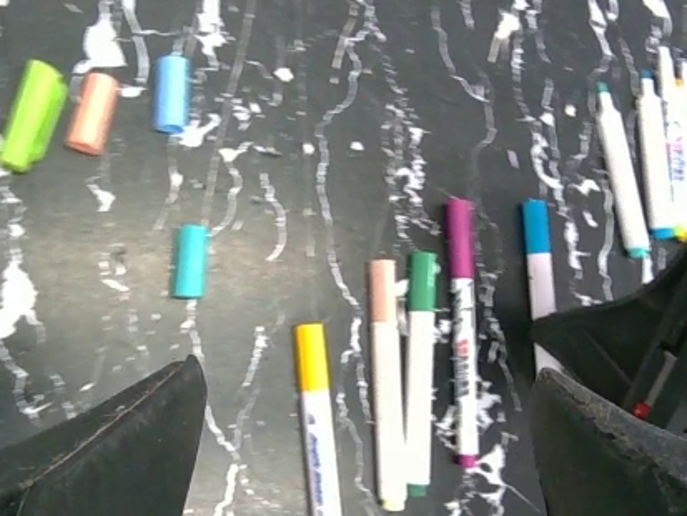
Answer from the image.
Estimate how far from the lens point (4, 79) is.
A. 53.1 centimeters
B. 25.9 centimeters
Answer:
B
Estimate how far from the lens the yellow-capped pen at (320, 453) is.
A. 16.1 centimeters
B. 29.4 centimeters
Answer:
B
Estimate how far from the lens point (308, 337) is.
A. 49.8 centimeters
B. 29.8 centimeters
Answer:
B
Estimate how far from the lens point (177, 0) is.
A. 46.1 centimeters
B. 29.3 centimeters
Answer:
B
